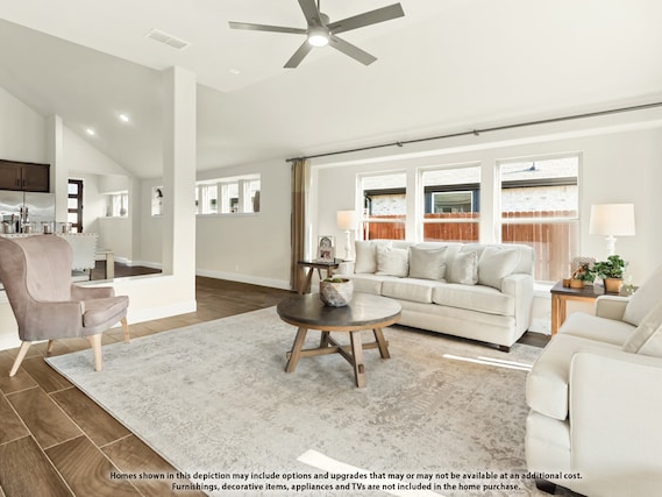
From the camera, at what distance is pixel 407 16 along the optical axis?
3070 mm

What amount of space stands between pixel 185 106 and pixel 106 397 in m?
3.39

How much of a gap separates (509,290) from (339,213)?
285 centimetres

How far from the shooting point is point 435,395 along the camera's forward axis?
2338 millimetres

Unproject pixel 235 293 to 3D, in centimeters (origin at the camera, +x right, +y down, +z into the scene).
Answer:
(-155, 74, 589)

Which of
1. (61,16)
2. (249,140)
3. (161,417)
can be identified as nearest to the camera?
(161,417)

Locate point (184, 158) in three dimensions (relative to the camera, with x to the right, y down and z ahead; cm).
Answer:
(-178, -109, 441)

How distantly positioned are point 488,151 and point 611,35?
1.71m

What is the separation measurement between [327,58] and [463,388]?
3.63 m

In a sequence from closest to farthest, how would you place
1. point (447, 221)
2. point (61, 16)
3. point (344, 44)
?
point (344, 44) < point (61, 16) < point (447, 221)

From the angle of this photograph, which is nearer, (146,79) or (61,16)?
(61,16)

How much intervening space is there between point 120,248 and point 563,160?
10499 millimetres

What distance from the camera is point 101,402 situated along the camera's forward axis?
228 cm

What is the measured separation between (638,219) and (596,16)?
78.1 inches

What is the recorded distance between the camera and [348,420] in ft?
6.64

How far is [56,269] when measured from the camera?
10.0ft

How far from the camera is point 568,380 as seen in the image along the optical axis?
4.68ft

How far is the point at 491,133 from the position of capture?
13.6ft

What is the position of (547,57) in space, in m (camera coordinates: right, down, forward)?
(2.02, -1.78, 3.22)

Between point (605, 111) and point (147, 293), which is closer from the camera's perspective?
point (605, 111)

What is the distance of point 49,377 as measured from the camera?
8.84 ft

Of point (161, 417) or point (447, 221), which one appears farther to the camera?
point (447, 221)

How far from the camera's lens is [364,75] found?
13.4 ft
